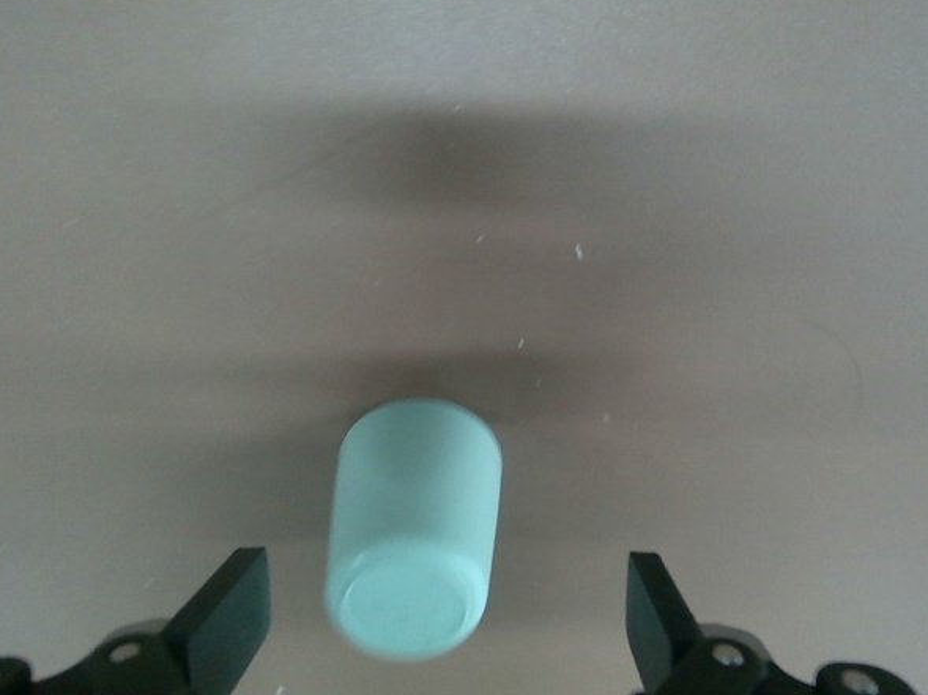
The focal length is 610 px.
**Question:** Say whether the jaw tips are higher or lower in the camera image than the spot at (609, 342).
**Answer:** Lower

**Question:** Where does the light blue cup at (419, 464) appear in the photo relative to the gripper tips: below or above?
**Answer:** Above

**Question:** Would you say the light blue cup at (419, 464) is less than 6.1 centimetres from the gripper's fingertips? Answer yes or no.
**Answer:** No

